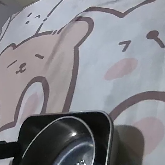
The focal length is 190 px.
I want to know how far the round black bowl located at (x=64, y=144) is from the camera. Use cm. Reply in plain English.
Answer: 20.2 centimeters from the camera.
The black square dish located at (x=32, y=126) and the surface at (x=143, y=38): which of them is farther from the lens? Reply in plain English.
Answer: the surface at (x=143, y=38)
Please report the distance between the lens and the surface at (x=132, y=139). Use cm. Reply in plain English.
Answer: Looks like 20.6 centimeters.
Distance of the surface at (x=131, y=142) from the lens? Use cm. Reply in plain English.
Answer: It's about 20.4 centimeters away.
depth of the surface at (x=155, y=127)
Use cm. Reply in plain English.
Answer: Maybe 19.8 centimeters.
